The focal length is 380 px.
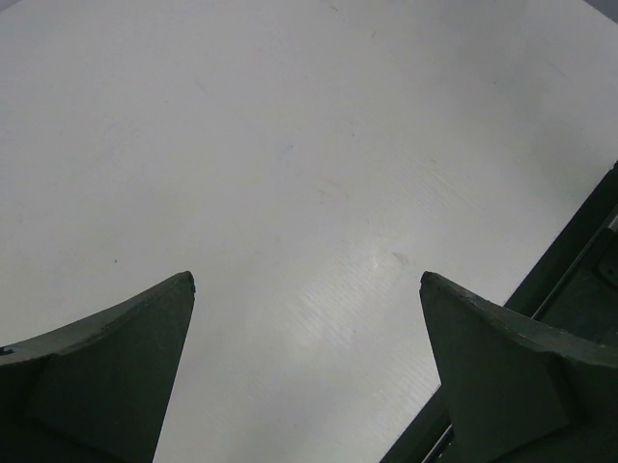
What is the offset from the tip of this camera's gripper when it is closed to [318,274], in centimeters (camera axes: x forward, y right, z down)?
(26.4, 0.9, 2.3)

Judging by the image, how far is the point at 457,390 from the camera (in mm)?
115

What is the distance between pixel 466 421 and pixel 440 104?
45.7 centimetres

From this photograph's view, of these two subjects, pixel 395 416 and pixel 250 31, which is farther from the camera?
pixel 250 31

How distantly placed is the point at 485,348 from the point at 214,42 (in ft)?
1.697

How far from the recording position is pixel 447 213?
17.47 inches

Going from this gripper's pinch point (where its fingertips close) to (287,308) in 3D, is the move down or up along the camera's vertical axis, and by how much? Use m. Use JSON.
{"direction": "down", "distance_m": 0.057}

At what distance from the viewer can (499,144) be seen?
18.73 inches

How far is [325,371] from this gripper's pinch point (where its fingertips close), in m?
0.265

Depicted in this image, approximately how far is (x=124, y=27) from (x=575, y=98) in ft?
1.997

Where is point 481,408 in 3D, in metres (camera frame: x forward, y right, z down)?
(0.099, 0.045, 0.045)

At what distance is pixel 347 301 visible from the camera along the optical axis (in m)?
0.407

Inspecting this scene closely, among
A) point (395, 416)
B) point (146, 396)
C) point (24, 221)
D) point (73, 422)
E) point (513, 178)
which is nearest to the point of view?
point (73, 422)

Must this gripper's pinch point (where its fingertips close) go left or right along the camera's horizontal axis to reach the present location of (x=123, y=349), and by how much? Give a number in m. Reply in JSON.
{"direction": "left", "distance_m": 0.046}

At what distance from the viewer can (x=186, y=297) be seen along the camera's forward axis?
14.3 centimetres

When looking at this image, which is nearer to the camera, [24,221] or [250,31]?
[24,221]

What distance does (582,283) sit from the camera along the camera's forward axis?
0.428m

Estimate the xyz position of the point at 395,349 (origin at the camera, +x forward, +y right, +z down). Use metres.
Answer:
(0.396, 0.088, 0.117)

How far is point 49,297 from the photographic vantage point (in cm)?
38.8

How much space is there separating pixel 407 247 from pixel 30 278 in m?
0.406

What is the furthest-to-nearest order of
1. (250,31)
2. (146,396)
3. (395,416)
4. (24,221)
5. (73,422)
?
1. (250,31)
2. (24,221)
3. (395,416)
4. (146,396)
5. (73,422)

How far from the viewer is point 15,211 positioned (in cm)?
41.1

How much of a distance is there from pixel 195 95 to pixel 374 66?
23.4 centimetres

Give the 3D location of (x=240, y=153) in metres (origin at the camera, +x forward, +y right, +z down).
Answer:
(0.449, -0.083, -0.099)

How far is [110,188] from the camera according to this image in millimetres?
426

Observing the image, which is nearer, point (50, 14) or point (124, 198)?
point (124, 198)

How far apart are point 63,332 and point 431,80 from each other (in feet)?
1.694
